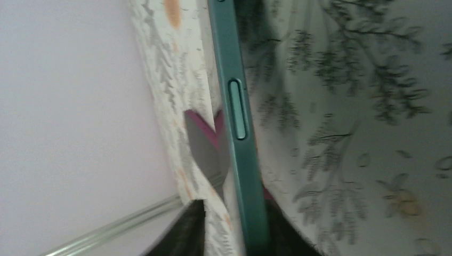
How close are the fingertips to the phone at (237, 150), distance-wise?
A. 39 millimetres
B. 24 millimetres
A.
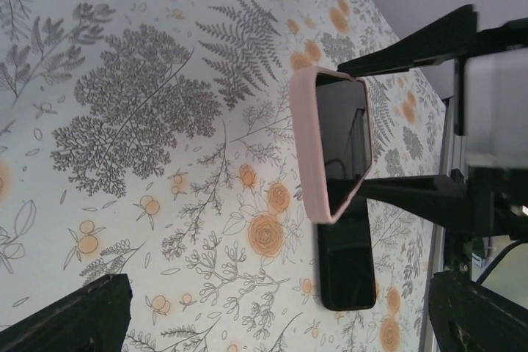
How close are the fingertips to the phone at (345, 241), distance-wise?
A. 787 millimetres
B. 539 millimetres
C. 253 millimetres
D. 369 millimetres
C.
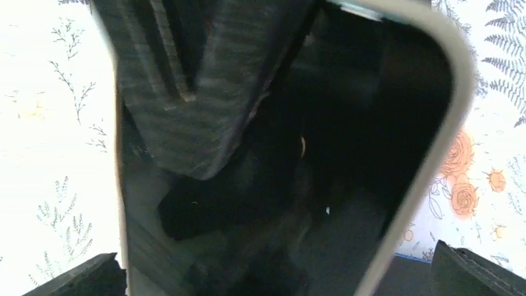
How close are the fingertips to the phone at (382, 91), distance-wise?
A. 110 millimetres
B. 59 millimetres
B.
